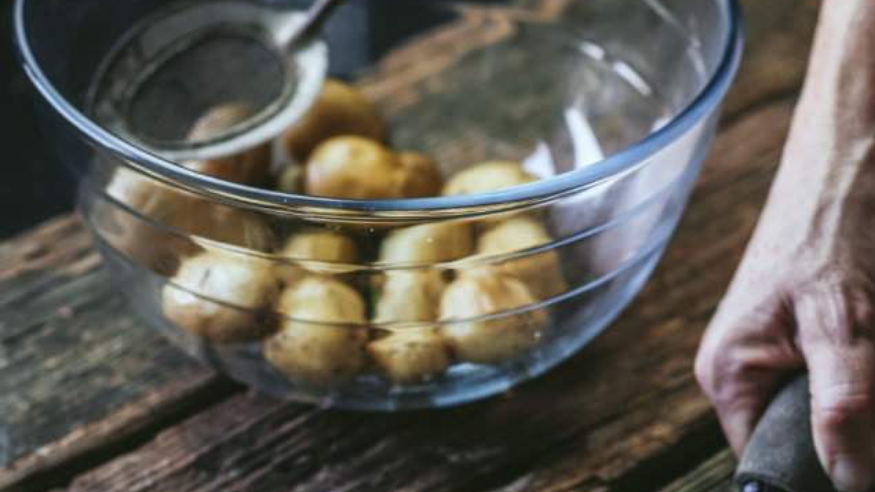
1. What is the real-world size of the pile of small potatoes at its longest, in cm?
15.6 cm.
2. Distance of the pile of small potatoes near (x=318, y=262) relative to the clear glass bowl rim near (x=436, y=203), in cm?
5.4 cm.
